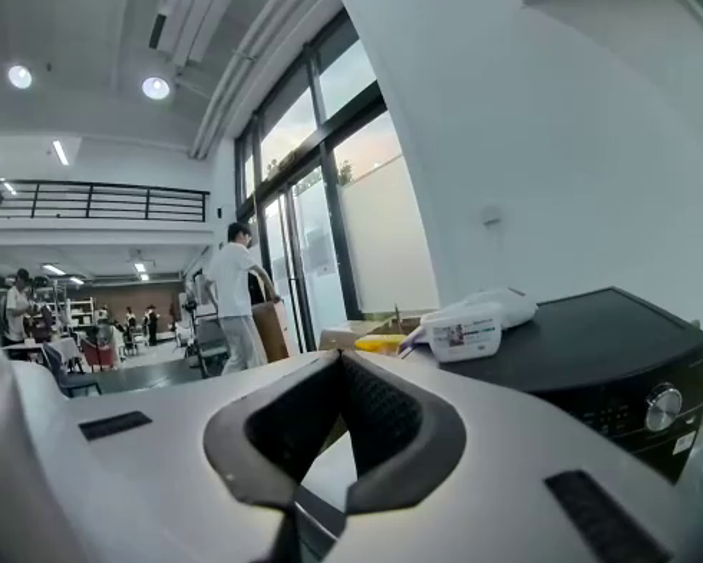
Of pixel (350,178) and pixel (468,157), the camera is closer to pixel (468,157).
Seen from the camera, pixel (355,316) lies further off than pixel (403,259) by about 37 cm.
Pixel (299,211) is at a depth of 255 cm.
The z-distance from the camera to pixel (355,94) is 176 cm.
